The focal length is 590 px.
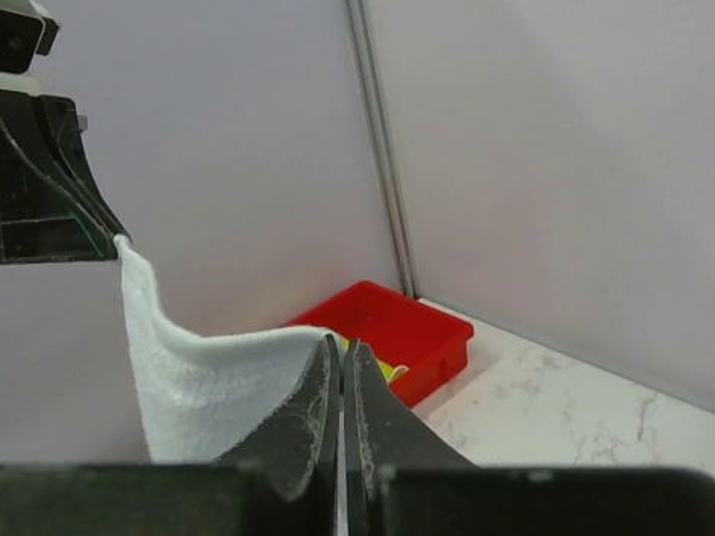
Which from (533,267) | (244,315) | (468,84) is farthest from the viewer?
(244,315)

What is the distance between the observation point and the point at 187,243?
928mm

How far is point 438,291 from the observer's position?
1.168 metres

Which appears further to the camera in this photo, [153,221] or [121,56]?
[153,221]

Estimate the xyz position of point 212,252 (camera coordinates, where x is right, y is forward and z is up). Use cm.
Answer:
(-23.5, 95.9, 2.6)

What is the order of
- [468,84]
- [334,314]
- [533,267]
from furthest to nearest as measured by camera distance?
[334,314] > [533,267] > [468,84]

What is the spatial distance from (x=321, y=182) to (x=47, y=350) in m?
0.515

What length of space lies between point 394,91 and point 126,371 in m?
0.637

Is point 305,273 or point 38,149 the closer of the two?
point 38,149

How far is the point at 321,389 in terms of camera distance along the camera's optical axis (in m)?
0.109

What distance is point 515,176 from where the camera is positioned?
89.1 cm

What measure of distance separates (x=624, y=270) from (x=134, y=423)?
77.8cm

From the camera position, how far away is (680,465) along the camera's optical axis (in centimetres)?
72.2

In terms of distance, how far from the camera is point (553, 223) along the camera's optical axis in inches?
34.35

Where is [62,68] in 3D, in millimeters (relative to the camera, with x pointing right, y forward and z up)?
(-383, 762, 259)

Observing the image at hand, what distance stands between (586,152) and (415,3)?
348 millimetres

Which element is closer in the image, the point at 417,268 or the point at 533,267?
the point at 533,267

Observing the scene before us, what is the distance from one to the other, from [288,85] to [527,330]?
1.876ft

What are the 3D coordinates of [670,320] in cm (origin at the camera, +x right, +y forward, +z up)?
(41.8, 78.9, -7.0)

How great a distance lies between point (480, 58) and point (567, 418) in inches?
20.64

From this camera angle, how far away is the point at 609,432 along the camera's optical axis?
79.0 centimetres

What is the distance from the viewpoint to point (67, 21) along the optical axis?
2.467 feet

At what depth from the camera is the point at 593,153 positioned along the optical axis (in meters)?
0.775
